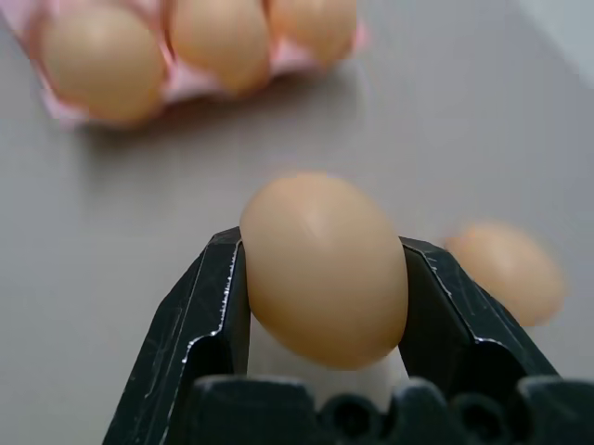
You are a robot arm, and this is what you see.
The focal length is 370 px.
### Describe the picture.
A black gripper holds a brown egg above a grey surface, with another egg to the right and a pink carton of eggs at the top left.

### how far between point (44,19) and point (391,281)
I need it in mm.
143 millimeters.

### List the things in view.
Eggs, a pink egg carton, a black gripper, a grey surface

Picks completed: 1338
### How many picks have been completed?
1338 picks have been completed.

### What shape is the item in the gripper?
It is a rounded oval.

